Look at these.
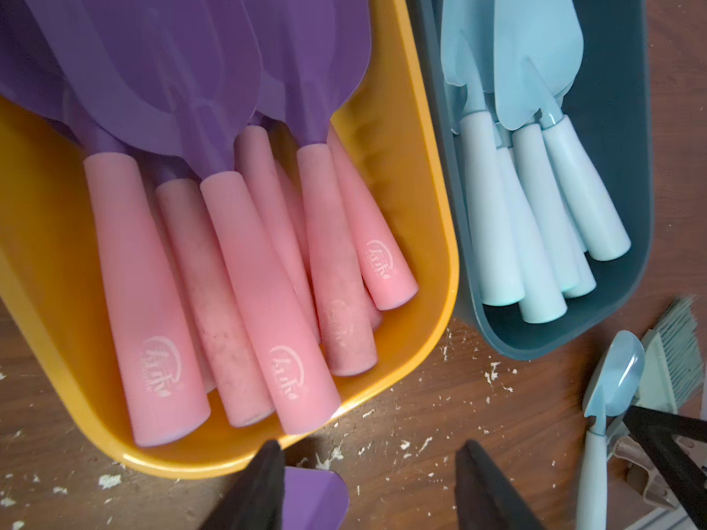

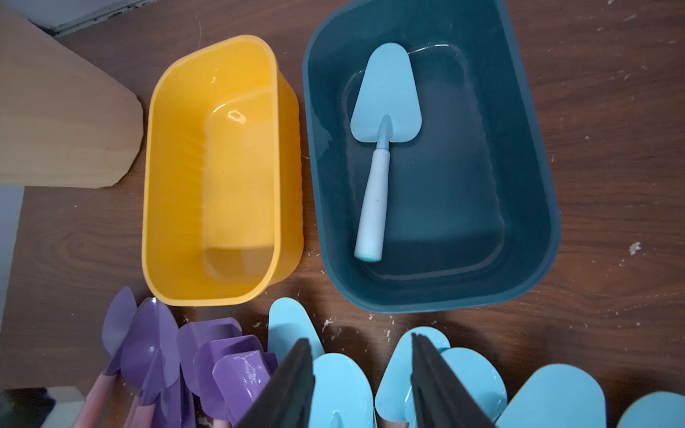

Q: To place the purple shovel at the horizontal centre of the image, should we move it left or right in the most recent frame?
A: right
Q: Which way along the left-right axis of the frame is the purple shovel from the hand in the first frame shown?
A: left
